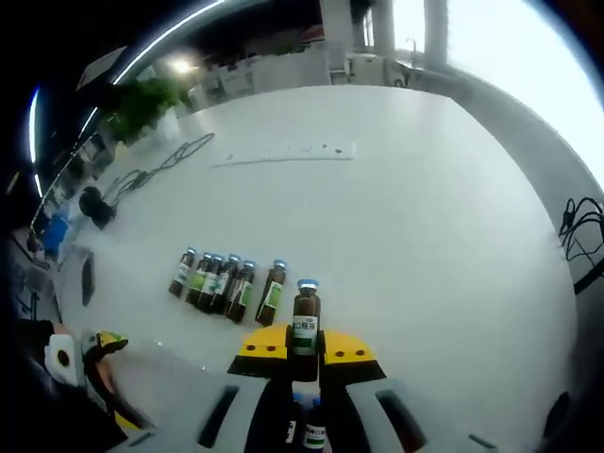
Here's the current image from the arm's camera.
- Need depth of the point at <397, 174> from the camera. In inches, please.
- 11.1 inches
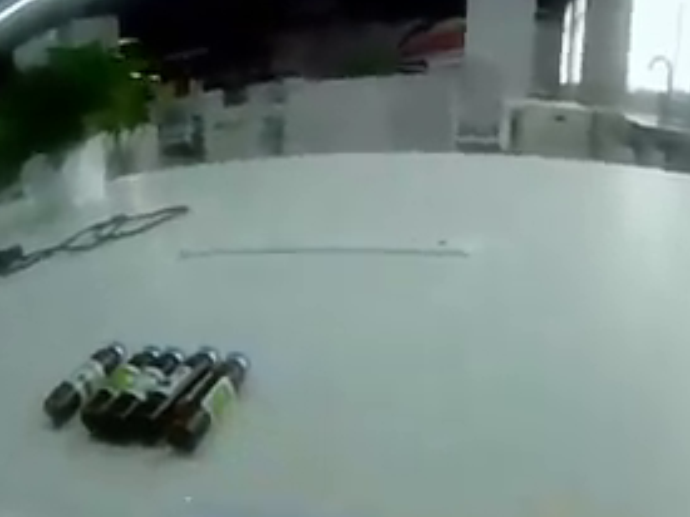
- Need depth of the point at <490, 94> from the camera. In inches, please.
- 112.3 inches
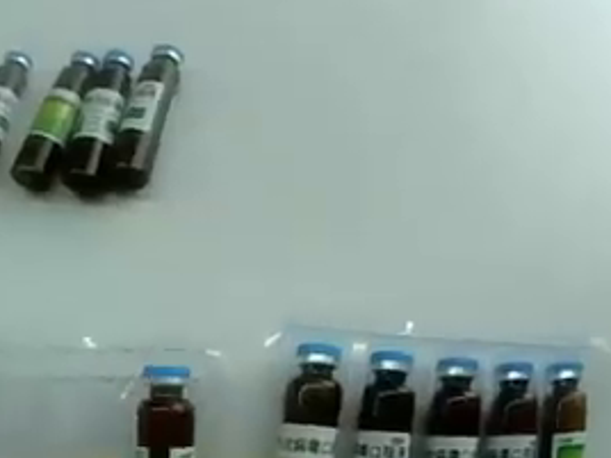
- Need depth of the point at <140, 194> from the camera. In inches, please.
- 7.1 inches
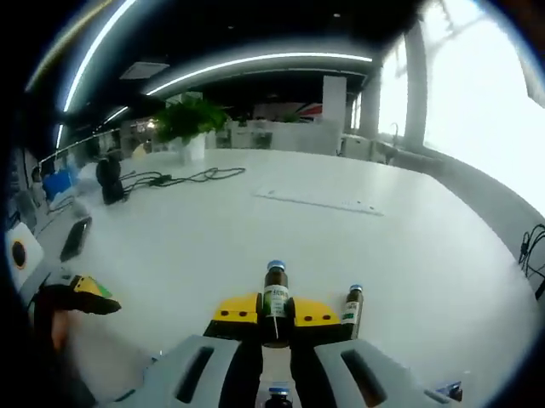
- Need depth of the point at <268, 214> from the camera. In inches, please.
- 13.0 inches
